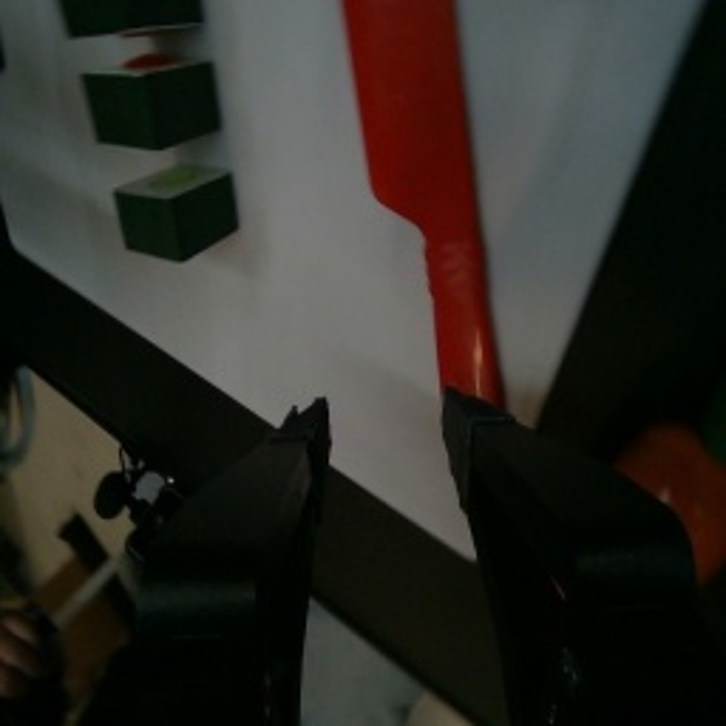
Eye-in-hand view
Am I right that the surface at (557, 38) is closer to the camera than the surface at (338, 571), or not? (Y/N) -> Y.
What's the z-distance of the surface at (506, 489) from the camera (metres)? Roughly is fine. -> Approx. 0.10 meters.
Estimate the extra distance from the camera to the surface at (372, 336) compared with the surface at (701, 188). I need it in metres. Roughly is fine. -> Approx. 0.08 meters.
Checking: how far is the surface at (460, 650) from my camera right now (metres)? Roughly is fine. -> Approx. 0.25 meters.
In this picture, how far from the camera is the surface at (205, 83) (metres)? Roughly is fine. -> Approx. 0.18 meters.
